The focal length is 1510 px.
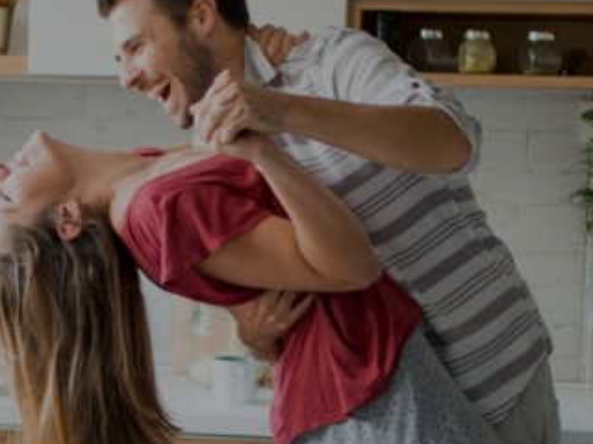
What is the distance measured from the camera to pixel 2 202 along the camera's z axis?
7.10 ft

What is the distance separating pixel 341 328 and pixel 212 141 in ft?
1.14

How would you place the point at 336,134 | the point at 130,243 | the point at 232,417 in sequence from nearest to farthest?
the point at 336,134, the point at 130,243, the point at 232,417

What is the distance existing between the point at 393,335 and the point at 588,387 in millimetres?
1567

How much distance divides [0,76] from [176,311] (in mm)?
658

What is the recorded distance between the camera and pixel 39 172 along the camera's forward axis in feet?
7.31

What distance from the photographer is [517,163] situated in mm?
3400

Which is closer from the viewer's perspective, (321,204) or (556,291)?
(321,204)

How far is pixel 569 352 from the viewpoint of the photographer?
3.42m

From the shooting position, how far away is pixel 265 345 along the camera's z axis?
201 cm

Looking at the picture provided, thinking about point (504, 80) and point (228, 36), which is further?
point (504, 80)

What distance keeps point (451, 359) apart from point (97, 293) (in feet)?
1.65

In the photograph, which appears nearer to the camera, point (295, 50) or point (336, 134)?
point (336, 134)

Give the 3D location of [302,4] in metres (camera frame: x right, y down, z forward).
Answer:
(0.01, -0.42, 2.95)

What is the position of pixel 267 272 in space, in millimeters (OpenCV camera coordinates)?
(-35, 63, 1878)

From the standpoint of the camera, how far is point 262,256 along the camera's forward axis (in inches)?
73.7

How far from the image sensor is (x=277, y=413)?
6.49 feet

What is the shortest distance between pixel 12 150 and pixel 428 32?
113 cm

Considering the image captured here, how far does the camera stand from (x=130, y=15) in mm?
2126

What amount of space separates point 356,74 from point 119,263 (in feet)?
1.44

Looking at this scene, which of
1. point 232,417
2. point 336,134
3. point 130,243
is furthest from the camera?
point 232,417

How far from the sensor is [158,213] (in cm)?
193

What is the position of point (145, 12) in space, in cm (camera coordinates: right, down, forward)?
(-21, -29, 211)
